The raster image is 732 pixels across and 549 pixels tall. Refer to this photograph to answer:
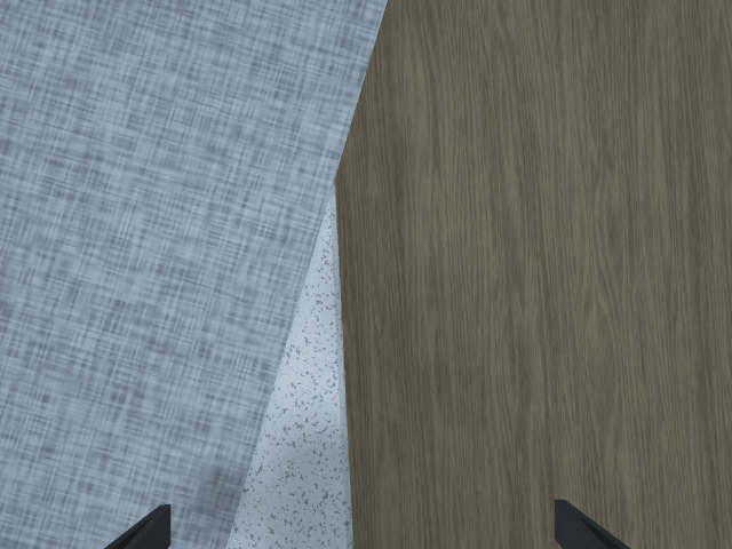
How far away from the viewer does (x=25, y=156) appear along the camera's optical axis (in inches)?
7.42

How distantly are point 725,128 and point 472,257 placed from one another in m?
0.530

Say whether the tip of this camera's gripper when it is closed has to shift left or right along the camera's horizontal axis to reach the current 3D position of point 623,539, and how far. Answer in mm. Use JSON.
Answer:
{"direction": "right", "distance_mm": 458}

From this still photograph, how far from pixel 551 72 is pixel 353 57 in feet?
2.973

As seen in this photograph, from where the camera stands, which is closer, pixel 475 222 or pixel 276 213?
pixel 276 213

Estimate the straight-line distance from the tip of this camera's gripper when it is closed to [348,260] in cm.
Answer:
81.8

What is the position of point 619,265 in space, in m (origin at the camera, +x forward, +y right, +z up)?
(0.968, 0.459, 0.016)

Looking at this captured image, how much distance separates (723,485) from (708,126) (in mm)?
652

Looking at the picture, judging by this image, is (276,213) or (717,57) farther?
(717,57)

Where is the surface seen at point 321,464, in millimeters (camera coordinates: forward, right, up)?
(188, -15, -67)

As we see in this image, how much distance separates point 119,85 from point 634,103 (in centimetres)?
101.2

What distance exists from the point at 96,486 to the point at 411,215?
814 mm

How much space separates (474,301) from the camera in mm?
956

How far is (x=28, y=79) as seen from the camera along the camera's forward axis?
190 mm

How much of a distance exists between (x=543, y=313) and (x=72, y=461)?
882 millimetres

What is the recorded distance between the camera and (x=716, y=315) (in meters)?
0.970

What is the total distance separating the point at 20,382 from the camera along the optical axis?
185mm

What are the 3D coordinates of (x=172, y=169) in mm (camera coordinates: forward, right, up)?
(190, -69, 37)

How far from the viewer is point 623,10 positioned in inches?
38.93

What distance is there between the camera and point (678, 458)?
95.7cm

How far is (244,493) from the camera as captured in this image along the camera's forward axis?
0.612 feet

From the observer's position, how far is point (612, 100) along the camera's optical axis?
981mm

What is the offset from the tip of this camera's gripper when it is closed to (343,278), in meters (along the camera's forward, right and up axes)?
(0.811, -0.039, 0.058)
